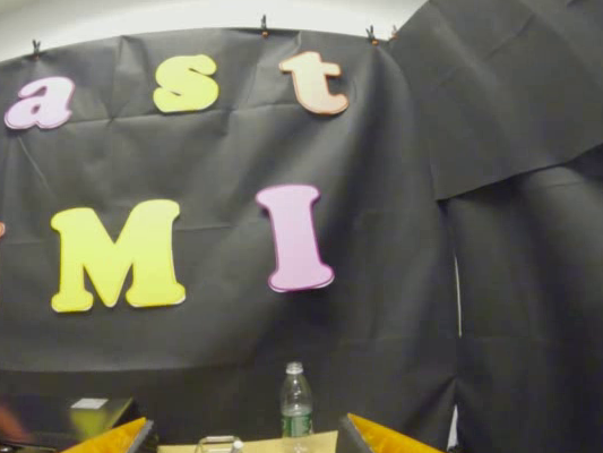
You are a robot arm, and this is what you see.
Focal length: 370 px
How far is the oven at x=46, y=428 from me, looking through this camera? 32.8 centimetres
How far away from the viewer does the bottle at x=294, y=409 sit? 60.8 centimetres
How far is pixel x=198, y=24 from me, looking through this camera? 116.4 centimetres
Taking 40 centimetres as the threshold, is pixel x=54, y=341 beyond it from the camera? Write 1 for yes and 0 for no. 1
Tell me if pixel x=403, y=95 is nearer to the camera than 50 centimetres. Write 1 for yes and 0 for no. 0
